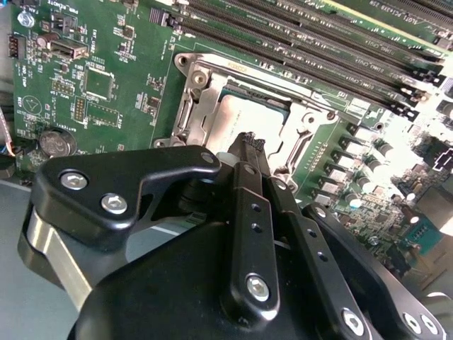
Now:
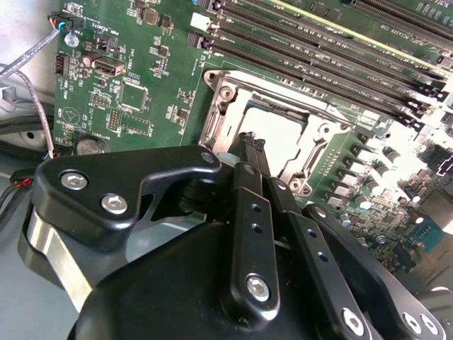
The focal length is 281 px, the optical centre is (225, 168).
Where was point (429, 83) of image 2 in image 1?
[424, 67]
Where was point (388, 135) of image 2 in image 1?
[379, 126]
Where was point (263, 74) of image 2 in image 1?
[240, 58]
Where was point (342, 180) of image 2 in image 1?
[330, 176]
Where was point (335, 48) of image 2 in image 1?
[318, 27]
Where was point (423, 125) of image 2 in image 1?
[417, 113]
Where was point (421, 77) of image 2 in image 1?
[415, 60]
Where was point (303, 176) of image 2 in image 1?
[287, 171]
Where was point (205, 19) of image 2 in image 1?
out of view
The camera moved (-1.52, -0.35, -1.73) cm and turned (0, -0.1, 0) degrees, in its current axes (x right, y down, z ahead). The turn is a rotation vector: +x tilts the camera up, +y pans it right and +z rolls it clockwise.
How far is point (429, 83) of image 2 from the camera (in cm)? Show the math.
Same point in image 1: (424, 67)
Lens distortion: small
Corrected for the turn = (424, 67) rotated by (0, 0.1, 0) degrees = (425, 67)
Parallax in y = 67 − 83 = -16 px
Pixels from centre = 67 − 168 = -101 px
Depth = (focal length × move down − pixels from centre × move ahead) / parallax = (281 × (-0.35) − (-101) × (-1.73)) / (-16) = (-98.35 − 174.73) / (-16) = -273.08 / (-16) = 17.1 cm
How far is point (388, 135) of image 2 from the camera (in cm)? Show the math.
Same point in image 1: (379, 126)
Lens distortion: small
Corrected for the turn = (379, 126) rotated by (0, 0.1, 0) degrees = (380, 126)
Parallax in y = 126 − 135 = -9 px, too small to triangulate
Depth ≈ 19.1 cm
